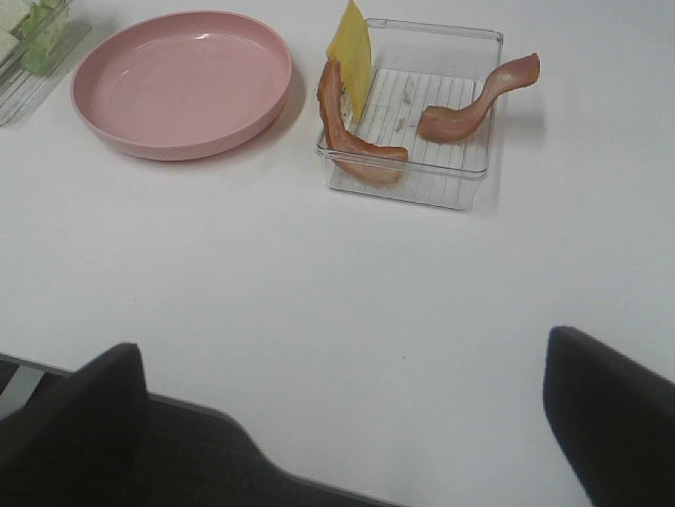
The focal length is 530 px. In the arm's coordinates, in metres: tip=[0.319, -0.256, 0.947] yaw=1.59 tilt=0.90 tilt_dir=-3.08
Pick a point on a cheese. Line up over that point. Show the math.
Cheese: at (350, 47)
Going straight down, the gripper lands at: (345, 478)
Gap right in the image ≈ 0.008 m
Gap up in the image ≈ 0.333 m
Image right, in the arm's axes = (cos(yaw), sin(yaw)) = (cos(1.59), sin(1.59)) = (-0.019, 1.000)
Image up, in the arm's axes = (-sin(yaw), cos(yaw)) = (-1.000, -0.019)
Move = gap right × image right + gap up × image up = 0.008 × (-0.019, 1.000) + 0.333 × (-1.000, -0.019) = (-0.333, 0.002) m
Goal = tip + move = (0.319, -0.256) + (-0.333, 0.002) = (-0.014, -0.254) m
Distance to move = √((-0.333)² + 0.002²) = 0.333 m
Lined up already (within 0.02 m)? 0.333 ≥ 0.02, so no
